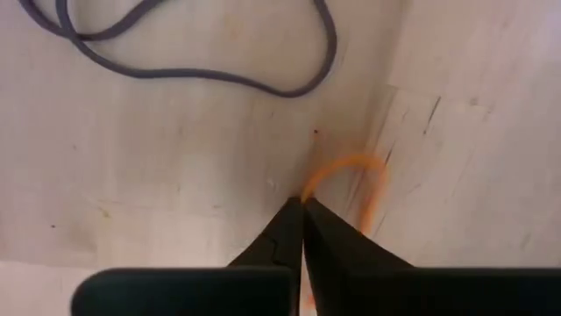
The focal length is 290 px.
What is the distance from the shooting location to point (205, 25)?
0.259 feet

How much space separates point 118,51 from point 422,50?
0.290 ft

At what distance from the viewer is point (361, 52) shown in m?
0.084

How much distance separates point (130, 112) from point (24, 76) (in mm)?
30

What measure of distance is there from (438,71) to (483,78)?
0.015 meters

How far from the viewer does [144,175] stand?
0.310 feet

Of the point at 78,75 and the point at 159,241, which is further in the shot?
the point at 159,241

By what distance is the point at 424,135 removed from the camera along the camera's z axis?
0.095 m

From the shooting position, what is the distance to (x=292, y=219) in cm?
8.4

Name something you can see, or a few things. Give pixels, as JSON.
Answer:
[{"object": "orange rubber band", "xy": [351, 175]}, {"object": "purple rubber band", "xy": [184, 74]}]

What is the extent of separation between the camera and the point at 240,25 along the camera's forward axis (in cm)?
7.9

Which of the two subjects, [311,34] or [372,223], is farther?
[372,223]

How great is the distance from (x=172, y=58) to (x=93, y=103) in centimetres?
2.8

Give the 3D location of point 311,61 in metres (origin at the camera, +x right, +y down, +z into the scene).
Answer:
(0.010, -0.029, 0.084)

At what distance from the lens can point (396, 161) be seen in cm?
9.8

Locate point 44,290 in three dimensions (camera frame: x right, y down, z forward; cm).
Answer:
(-9.1, 5.1, 11.0)

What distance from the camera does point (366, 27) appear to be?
81 mm
